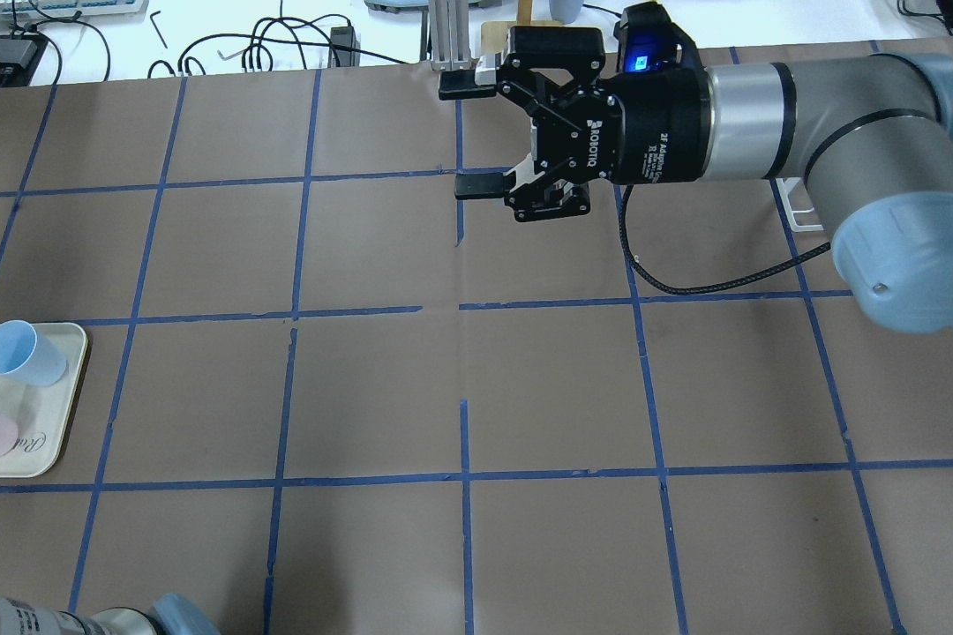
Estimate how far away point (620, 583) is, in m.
0.72
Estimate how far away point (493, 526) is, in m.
0.76
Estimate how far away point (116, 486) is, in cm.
80.4
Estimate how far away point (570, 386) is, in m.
0.83
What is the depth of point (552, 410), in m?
0.82
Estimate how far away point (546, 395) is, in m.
0.83
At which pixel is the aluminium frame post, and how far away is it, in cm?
(449, 19), 97.3 cm
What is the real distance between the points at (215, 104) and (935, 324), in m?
1.06
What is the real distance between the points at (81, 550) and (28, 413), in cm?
21.5
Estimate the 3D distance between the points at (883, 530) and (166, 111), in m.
1.23
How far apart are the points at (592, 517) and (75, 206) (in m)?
0.92
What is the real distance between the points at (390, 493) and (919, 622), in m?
0.62
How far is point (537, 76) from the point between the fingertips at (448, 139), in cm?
7.6
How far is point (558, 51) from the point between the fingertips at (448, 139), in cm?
10.4
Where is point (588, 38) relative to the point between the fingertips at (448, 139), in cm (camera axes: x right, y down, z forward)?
8.5, -4.3, -6.5
